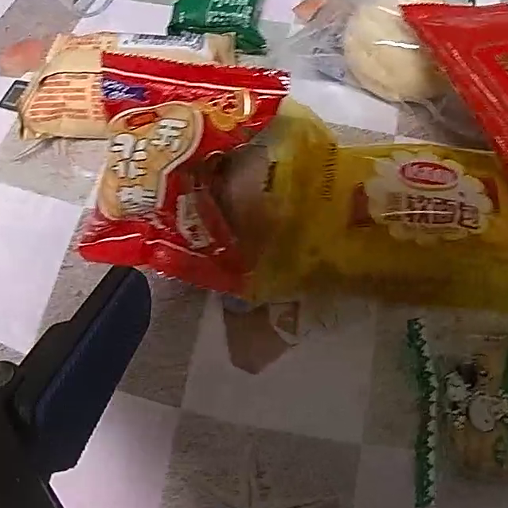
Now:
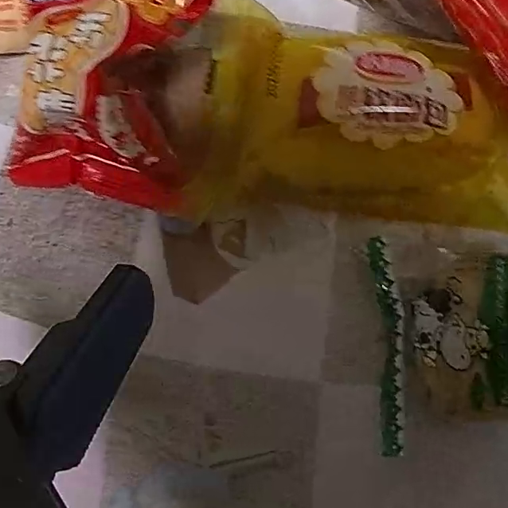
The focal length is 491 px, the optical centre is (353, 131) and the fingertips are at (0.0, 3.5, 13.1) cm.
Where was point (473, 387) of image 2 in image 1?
[496, 447]
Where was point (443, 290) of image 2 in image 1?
[471, 364]
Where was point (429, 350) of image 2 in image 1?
[459, 415]
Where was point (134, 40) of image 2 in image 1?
[208, 145]
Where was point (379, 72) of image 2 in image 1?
[420, 180]
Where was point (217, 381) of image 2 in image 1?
[269, 440]
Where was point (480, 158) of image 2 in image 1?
[507, 253]
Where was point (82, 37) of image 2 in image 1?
[162, 140]
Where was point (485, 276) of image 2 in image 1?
out of view
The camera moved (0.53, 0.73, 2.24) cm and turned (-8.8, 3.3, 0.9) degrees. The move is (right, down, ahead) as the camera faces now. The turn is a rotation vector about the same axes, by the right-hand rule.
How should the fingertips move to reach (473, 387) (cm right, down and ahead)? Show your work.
In image 1: (496, 447)
Lens distortion: too large to triangulate
Depth by eye ≈ 11.3 cm
Right of the camera ≈ 3.1 cm
Down from the camera ≈ 6.7 cm
From the fingertips = (right, down, depth) − fingertips = (3.1, 6.7, 11.3) − (0.0, 3.5, 13.1) = (3.1, 3.2, -1.8) cm
Between the fingers? no
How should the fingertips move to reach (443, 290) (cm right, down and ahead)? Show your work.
In image 1: (471, 364)
Lens distortion: too large to triangulate
Depth by eye ≈ 12.6 cm
Right of the camera ≈ 2.4 cm
Down from the camera ≈ 4.3 cm
From the fingertips = (right, down, depth) − fingertips = (2.4, 4.3, 12.6) − (0.0, 3.5, 13.1) = (2.4, 0.8, -0.5) cm
Between the fingers? maybe
